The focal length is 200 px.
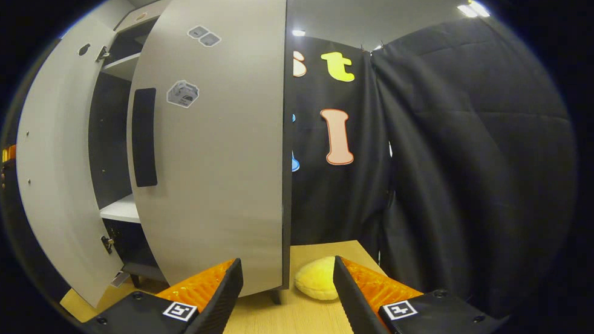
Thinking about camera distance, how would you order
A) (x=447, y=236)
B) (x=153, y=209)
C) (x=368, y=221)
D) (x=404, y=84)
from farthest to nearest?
1. (x=368, y=221)
2. (x=404, y=84)
3. (x=447, y=236)
4. (x=153, y=209)

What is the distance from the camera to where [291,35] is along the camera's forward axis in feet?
0.97

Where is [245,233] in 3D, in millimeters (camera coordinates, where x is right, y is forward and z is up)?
(-97, 336, -143)

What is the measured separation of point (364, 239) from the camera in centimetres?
103.0

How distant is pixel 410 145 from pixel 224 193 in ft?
2.96

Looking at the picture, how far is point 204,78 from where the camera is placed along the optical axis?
0.25m

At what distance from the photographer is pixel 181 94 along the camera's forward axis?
0.24 metres

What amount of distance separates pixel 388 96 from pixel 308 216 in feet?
2.93

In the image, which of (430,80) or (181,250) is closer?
(181,250)

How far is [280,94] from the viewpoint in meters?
0.32

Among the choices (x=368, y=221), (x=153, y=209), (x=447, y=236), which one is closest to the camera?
(x=153, y=209)

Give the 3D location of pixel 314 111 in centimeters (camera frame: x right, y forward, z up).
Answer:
(8.7, 91.7, 31.3)

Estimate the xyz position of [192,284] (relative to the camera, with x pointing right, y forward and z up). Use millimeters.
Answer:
(-66, 86, -83)

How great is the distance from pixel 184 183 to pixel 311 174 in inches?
26.85

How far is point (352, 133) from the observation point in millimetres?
995

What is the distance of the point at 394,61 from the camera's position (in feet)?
2.83

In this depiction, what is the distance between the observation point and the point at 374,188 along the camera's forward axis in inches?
39.61

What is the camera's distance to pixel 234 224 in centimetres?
32.2

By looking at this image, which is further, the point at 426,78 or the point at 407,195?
the point at 407,195

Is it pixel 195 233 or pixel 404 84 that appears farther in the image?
pixel 404 84

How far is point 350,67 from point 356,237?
1.17 meters

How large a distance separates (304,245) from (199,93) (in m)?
0.89

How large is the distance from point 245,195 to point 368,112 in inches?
37.80
